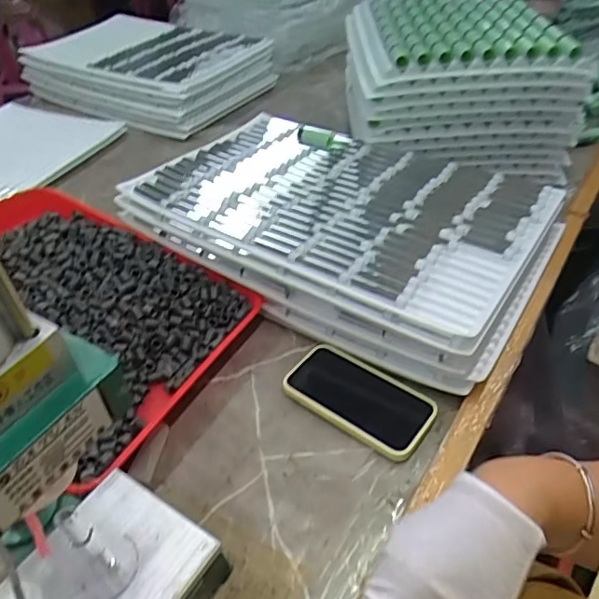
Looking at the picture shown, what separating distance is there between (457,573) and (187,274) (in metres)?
0.449

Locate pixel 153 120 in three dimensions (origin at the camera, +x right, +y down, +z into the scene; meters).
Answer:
(-0.297, -0.363, 1.064)

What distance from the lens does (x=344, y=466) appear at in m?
0.493

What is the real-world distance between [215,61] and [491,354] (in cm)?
86.3

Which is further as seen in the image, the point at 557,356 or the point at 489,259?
the point at 557,356

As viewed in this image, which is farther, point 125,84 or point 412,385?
point 125,84

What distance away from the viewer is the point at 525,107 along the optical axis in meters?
0.758

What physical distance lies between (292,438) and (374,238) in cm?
24.7

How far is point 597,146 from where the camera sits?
95.1 centimetres

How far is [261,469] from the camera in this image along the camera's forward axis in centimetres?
49.5

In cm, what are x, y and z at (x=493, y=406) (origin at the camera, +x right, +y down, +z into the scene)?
(18.5, 10.2, 50.1)

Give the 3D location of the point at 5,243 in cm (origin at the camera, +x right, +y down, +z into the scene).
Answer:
(-38.2, -7.3, 67.9)

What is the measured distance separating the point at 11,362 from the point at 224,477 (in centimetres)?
30.6

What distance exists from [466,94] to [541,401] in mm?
571

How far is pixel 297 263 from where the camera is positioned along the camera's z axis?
1.883ft

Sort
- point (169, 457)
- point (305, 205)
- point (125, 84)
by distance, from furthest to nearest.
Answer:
point (125, 84) > point (305, 205) > point (169, 457)

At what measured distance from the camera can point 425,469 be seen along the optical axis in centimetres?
47.3

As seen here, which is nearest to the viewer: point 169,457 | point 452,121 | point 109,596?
point 109,596

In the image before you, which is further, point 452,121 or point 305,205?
point 452,121

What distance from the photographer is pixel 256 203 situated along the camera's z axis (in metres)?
0.673

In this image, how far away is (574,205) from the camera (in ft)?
2.480

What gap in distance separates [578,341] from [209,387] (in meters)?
0.654

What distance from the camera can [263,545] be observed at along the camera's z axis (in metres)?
0.443
